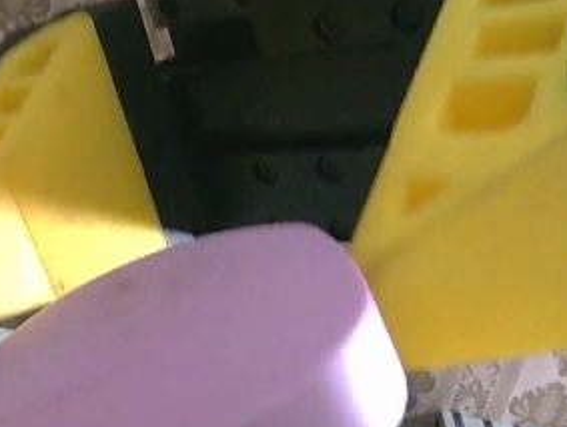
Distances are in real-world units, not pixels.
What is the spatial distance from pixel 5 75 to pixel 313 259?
0.102m

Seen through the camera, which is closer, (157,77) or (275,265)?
(275,265)

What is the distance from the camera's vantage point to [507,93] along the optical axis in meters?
0.100

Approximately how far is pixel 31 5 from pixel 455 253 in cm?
66.8

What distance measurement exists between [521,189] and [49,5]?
66.2 centimetres

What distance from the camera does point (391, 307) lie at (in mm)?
89

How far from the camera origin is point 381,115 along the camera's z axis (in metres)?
0.164

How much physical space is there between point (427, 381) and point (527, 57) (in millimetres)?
692

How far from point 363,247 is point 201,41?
4.36 inches

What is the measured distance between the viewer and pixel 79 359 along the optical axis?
72 millimetres

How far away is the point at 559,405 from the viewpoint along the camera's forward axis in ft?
2.490

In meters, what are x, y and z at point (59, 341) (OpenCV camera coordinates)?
(-0.023, 0.013, 0.077)

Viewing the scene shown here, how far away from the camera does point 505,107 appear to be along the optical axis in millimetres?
100

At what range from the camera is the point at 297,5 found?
0.524 feet

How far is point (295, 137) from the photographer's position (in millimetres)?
175

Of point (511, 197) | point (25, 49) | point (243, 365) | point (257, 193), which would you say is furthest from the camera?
point (257, 193)

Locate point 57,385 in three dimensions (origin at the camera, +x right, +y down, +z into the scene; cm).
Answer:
(-2.0, 1.5, 6.8)

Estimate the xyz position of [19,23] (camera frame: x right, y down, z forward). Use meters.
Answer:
(-0.238, -0.171, 0.687)

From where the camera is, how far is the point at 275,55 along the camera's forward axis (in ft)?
0.547

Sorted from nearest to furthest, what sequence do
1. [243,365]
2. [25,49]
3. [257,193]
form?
[243,365] → [25,49] → [257,193]

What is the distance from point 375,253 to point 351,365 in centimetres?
2.8

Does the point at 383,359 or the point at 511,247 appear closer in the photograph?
the point at 383,359

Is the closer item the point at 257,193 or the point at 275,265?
the point at 275,265
